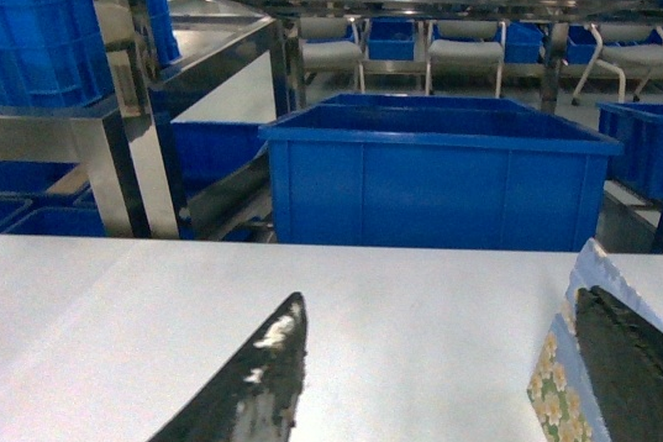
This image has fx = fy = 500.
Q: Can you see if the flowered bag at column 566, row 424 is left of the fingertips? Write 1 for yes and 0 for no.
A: 0
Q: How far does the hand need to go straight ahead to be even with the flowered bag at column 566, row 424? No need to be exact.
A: roughly 14 cm
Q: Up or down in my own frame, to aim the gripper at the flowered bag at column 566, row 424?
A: down
